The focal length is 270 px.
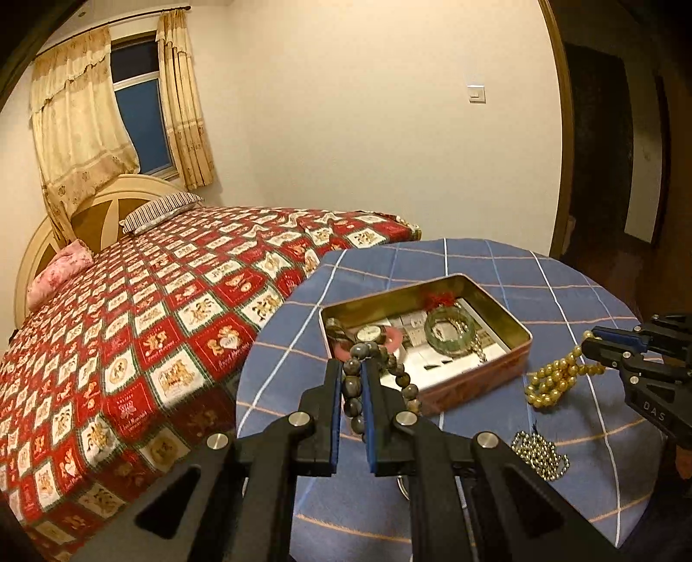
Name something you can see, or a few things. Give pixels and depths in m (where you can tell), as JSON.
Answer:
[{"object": "red patterned quilt", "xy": [151, 324], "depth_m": 0.395}, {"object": "strand", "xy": [555, 381]}, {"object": "dark grey-green bead bracelet", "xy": [400, 381]}, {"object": "open pink tin", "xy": [475, 384], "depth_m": 0.220}]

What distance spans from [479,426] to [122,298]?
0.851m

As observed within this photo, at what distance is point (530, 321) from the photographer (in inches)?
11.92

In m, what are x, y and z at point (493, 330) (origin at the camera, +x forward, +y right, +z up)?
(0.298, 0.181, -0.040)

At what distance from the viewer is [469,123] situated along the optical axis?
1.049m

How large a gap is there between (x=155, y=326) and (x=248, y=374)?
0.843 feet

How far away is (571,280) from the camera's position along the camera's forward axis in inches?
13.74

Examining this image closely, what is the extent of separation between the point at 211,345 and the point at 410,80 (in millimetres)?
1561

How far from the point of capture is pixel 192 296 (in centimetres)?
45.6

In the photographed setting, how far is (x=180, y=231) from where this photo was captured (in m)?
1.075

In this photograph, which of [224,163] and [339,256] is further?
[224,163]

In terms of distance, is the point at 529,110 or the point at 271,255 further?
the point at 529,110

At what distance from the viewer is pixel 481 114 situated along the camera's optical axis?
981 mm

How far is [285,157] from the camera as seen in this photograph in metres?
1.950

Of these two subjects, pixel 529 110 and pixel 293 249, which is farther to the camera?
pixel 529 110

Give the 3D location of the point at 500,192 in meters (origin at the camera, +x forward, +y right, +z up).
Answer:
(1.161, 0.796, 0.555)

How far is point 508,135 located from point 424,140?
481mm

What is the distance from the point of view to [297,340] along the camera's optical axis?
1.086ft
